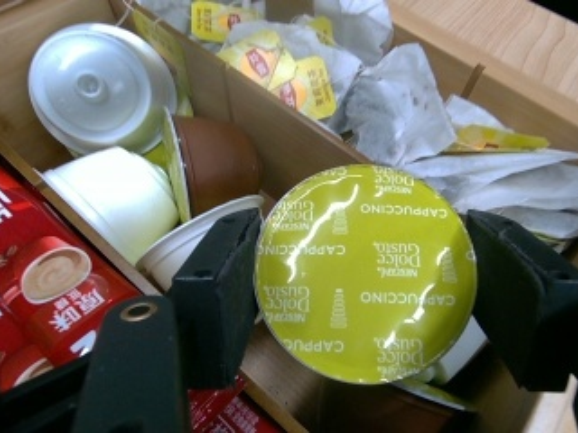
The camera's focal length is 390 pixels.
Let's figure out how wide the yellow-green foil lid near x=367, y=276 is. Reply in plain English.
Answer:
To grasp the yellow-green foil lid near x=367, y=276, the gripper must open about 4.6 cm.
